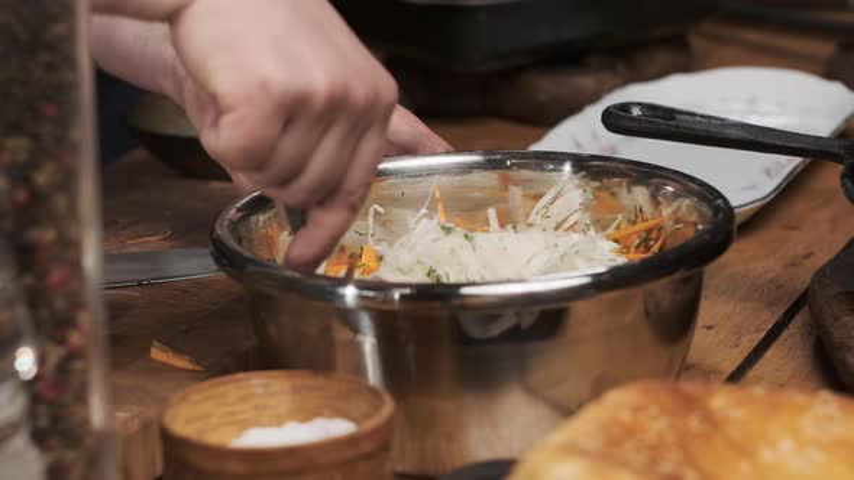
Is point (x=6, y=174) nearer the camera than point (x=694, y=217), or is it the reverse? Reply in plain English.
Weighing point (x=6, y=174) against point (x=694, y=217) for camera distance, the nearer is point (x=6, y=174).
how far away is the shredded cabbage salad located at (x=500, y=242) from the camera in this shot
Reply in plain English.
The depth at the shredded cabbage salad located at (x=500, y=242) is 842 millimetres.
In this picture, how far from the camera is the carrot shaving on table located at (x=172, y=357)? Reply in plain English.
The carrot shaving on table located at (x=172, y=357) sits 863 millimetres from the camera.
